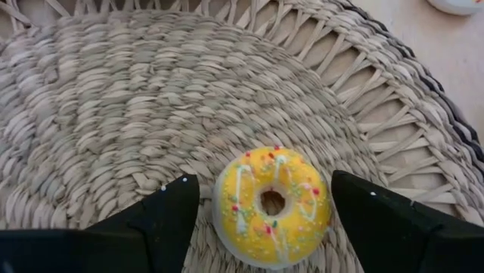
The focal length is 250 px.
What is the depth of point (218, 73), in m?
0.130
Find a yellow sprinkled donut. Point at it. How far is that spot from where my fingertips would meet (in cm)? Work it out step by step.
Where the fingertips would meet: pixel (267, 180), depth ≈ 10.9 cm
Yellow sprinkled donut: pixel (271, 241), depth ≈ 8.7 cm
Ahead = object depth - fingertip depth = 8.7 - 10.9 = -2.2 cm
Right of the fingertips ≈ -0.1 cm
Down from the fingertips ≈ 1.8 cm
Total distance = sqrt(ahead^2 + right^2 + down^2) = sqrt((-2.2)^2 + (-0.1)^2 + 1.8^2) = 2.8 cm
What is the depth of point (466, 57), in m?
0.158
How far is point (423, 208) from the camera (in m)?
0.069
